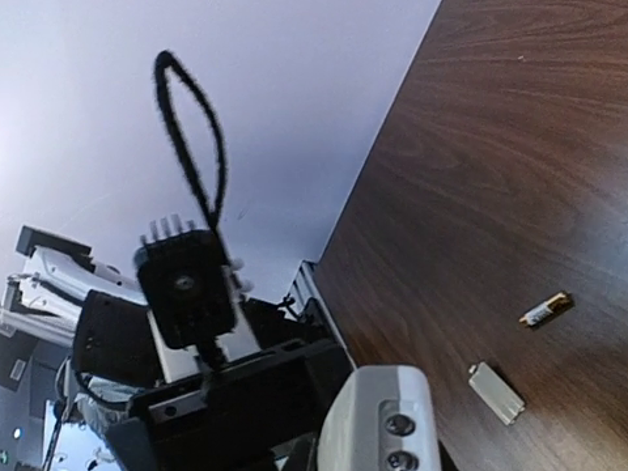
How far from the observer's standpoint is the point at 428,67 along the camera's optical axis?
0.60 meters

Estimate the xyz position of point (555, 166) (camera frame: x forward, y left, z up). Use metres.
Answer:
(0.332, -0.203, 0.058)

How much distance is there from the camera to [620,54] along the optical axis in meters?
0.28

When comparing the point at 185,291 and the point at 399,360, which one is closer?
the point at 185,291

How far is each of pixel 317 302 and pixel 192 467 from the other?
0.51 m

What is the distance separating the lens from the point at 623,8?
0.29m

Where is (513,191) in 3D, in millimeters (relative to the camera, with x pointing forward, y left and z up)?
(373, -180, 39)

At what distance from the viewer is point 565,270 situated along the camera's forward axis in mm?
294

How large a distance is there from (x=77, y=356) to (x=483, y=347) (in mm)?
310

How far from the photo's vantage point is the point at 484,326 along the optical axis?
0.36m

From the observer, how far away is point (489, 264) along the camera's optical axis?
0.38 m

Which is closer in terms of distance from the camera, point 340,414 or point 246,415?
point 340,414

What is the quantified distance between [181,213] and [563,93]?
24.02 inches

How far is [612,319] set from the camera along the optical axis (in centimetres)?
24.4

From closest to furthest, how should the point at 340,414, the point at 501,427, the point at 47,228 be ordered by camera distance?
the point at 340,414 → the point at 501,427 → the point at 47,228

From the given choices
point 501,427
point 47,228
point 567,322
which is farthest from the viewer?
point 47,228

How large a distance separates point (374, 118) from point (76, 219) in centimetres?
54.7

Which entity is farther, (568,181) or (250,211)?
(250,211)

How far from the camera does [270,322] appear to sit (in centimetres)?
58.2

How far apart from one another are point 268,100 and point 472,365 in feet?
1.71

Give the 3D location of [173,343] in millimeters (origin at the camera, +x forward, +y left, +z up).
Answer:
(183, 62, -47)

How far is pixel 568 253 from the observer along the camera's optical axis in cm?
29.7

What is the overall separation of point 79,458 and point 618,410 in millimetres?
4112
